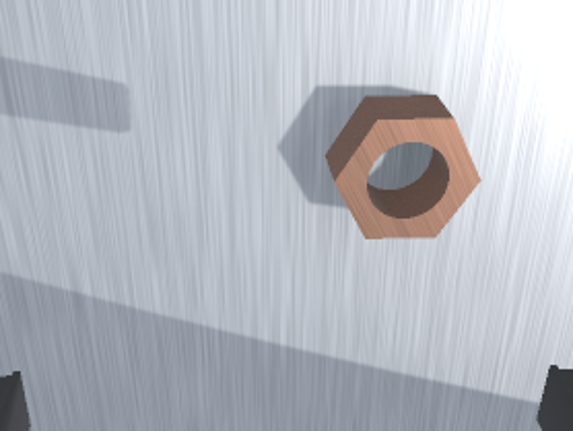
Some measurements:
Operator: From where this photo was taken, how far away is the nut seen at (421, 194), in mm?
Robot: around 263 mm
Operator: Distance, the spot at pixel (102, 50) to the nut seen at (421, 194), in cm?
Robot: around 10.6 cm
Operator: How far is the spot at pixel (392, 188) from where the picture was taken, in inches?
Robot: around 10.7 in
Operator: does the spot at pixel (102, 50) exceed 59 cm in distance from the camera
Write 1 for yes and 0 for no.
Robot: 0
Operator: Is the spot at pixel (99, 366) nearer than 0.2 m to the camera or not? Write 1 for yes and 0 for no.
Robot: 0
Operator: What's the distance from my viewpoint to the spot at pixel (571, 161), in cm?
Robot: around 27.5 cm
